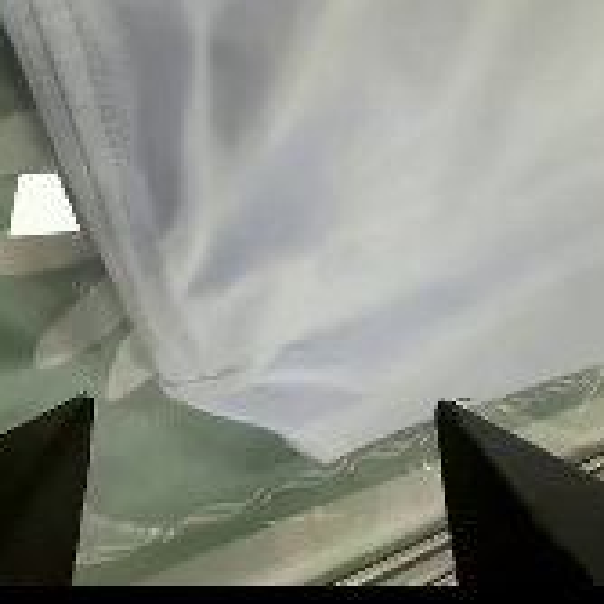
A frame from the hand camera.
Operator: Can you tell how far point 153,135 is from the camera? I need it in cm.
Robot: 15.2 cm
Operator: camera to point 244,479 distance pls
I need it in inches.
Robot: 9.7 in
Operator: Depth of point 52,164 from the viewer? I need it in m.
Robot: 0.144 m
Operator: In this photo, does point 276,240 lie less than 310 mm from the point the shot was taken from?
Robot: Yes
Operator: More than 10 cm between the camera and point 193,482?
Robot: Yes
